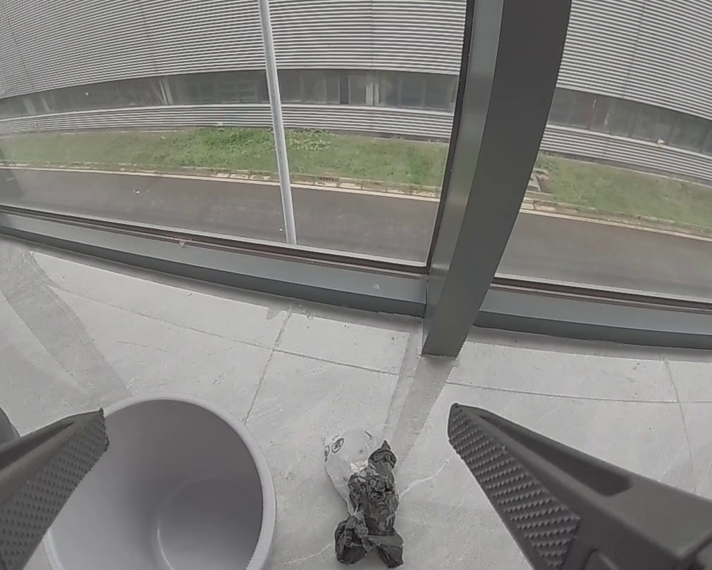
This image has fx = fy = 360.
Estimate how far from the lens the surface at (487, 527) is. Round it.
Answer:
From the look of it, the surface at (487, 527) is 0.49 m from the camera.
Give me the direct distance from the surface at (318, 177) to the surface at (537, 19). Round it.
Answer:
The actual distance between the surface at (318, 177) and the surface at (537, 19) is close to 0.44 m.
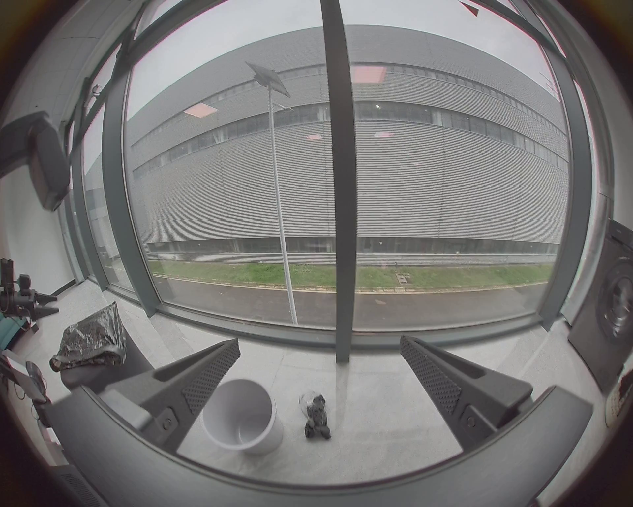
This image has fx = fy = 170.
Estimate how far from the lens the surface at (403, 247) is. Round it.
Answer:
From the look of it, the surface at (403, 247) is 0.65 m from the camera.
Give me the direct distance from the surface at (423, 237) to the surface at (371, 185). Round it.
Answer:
The actual distance between the surface at (423, 237) and the surface at (371, 185) is close to 0.29 m.
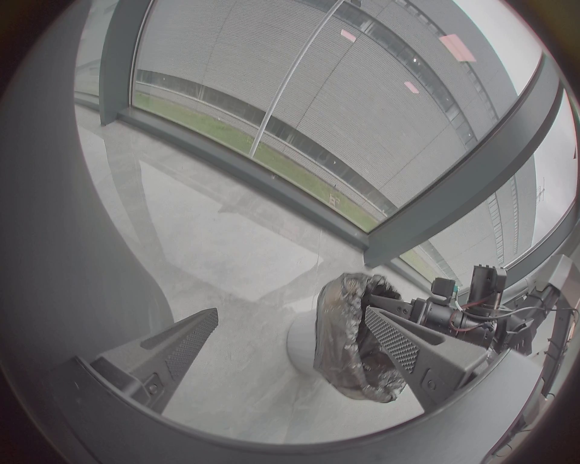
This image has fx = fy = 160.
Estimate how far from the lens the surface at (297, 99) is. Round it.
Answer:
From the look of it, the surface at (297, 99) is 0.41 m from the camera.
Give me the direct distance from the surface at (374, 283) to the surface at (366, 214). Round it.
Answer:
The actual distance between the surface at (374, 283) and the surface at (366, 214) is close to 0.50 m.
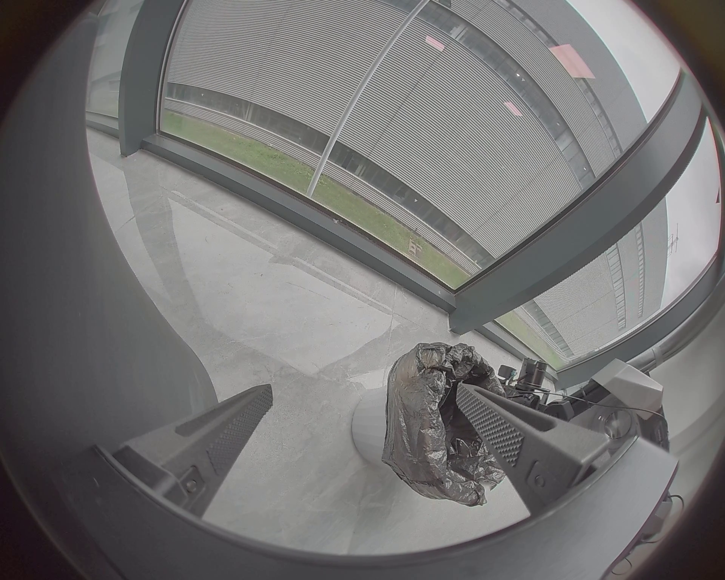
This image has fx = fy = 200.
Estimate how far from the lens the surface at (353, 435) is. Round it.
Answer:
From the look of it, the surface at (353, 435) is 0.35 m from the camera.
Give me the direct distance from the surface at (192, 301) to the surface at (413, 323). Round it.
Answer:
The actual distance between the surface at (192, 301) and the surface at (413, 323) is close to 0.60 m.
